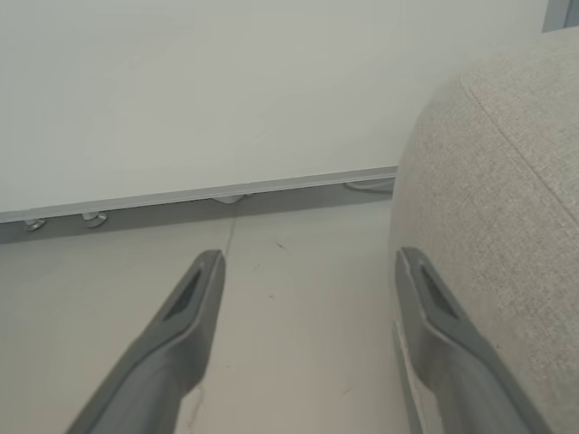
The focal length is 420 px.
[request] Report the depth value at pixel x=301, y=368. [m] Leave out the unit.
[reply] 0.484
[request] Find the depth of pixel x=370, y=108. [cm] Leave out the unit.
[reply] 58.2
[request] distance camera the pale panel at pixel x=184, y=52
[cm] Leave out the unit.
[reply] 51.9
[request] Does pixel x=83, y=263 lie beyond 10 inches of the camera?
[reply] Yes
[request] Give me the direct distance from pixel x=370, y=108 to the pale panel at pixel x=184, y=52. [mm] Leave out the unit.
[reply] 257
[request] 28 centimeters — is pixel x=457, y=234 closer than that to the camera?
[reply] Yes
